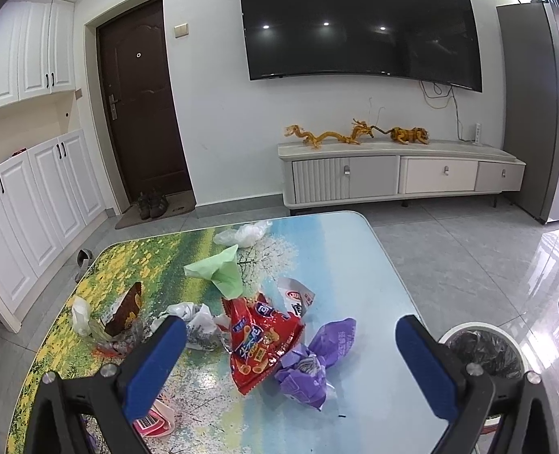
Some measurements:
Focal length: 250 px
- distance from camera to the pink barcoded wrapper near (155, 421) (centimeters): 15.5
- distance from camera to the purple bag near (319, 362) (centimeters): 18.5
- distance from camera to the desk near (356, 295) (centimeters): 29.1
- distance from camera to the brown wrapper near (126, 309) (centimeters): 27.7
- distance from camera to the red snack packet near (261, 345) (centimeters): 20.6
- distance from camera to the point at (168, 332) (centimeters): 8.8
